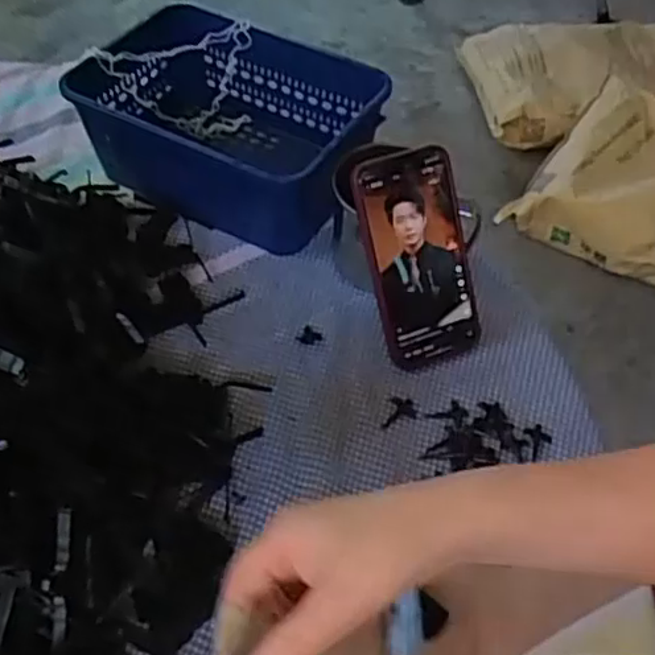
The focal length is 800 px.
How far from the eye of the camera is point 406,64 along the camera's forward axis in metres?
2.60

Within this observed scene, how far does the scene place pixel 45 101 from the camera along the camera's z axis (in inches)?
33.54

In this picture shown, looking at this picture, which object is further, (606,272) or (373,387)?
(606,272)

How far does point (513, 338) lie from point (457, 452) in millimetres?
121

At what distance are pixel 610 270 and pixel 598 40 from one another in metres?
0.85

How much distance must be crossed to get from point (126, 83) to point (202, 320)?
275 mm

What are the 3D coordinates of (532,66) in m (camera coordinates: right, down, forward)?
(0.564, -0.716, 2.212)

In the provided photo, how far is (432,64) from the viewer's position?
2.53m

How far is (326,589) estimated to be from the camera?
1.143ft

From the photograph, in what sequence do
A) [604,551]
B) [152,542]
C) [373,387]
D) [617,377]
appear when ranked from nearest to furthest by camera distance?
[604,551]
[152,542]
[373,387]
[617,377]

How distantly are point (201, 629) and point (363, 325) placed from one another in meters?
0.27

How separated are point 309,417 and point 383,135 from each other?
1.76 meters

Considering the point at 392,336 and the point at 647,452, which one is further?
the point at 392,336

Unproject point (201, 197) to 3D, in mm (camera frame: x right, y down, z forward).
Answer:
(-116, -120, 751)

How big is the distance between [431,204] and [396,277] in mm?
61

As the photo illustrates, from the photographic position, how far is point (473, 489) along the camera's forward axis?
350 mm

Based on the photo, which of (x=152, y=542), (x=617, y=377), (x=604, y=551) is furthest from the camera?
(x=617, y=377)

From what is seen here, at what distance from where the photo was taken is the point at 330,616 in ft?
1.14

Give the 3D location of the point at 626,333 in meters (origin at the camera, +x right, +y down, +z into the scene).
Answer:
(0.655, 0.013, 1.741)

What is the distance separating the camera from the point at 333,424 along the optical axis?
60.1cm

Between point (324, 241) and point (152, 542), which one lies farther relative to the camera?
point (324, 241)

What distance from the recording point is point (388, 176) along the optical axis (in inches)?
23.35

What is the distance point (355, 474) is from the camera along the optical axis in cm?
58.0
